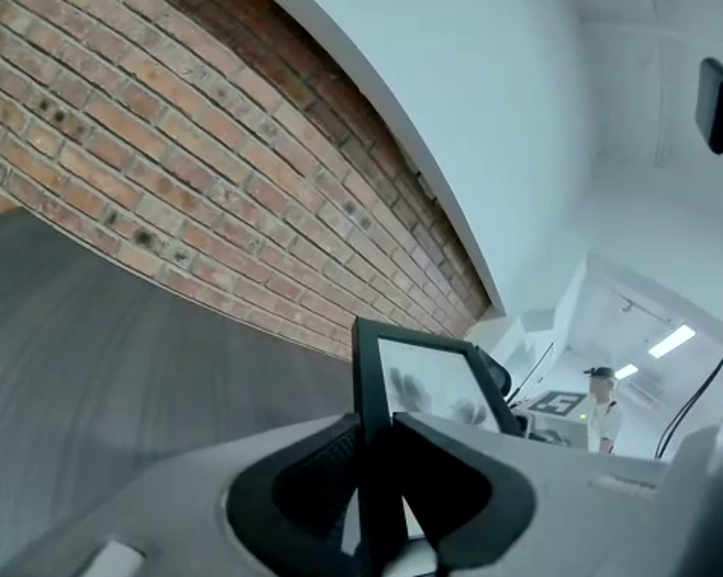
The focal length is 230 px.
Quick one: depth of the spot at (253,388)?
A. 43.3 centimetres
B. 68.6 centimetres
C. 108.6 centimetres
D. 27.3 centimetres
A
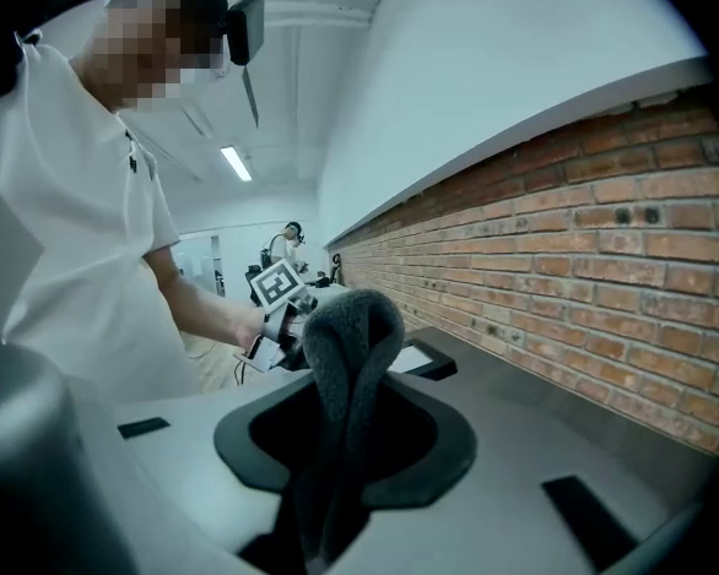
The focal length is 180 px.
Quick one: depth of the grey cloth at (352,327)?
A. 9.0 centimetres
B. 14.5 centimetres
A
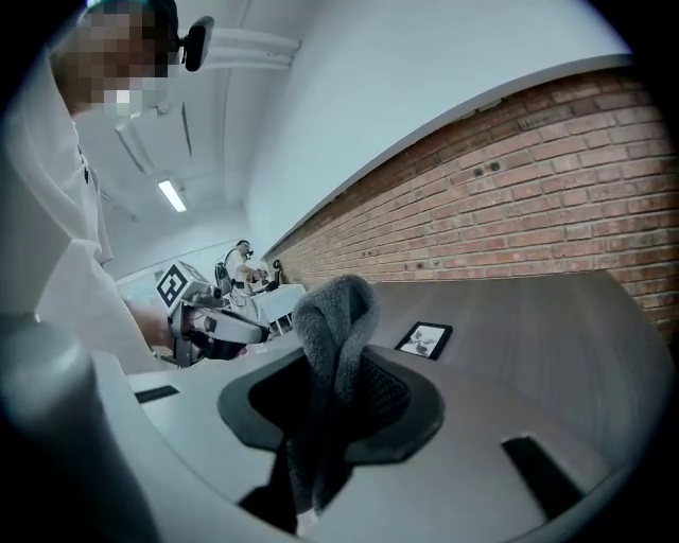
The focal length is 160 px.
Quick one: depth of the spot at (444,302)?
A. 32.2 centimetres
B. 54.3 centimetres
B
